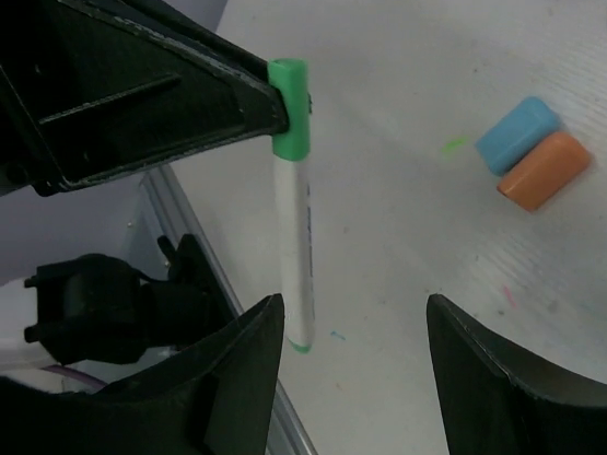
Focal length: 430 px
Seen from the camera, the light blue cap at (x=518, y=132) lies at a depth of 21.9cm.
Seen from the camera, the orange cap at (x=558, y=160) lies at a depth of 20.4cm.
A grasp on the orange cap at (x=558, y=160) requires a jaw opening of about 2.3cm.
In the real world, the longest dimension of the orange cap at (x=558, y=160) is about 4.0cm.
Taking its longest dimension, the light blue cap at (x=518, y=132) measures about 4.0cm.
